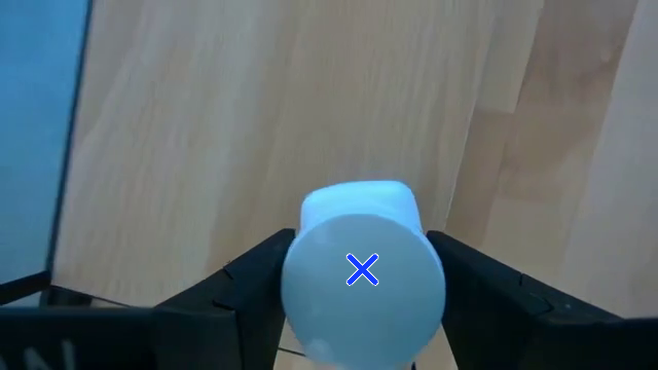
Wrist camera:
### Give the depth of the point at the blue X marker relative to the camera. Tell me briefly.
Looks like 7.8 cm.

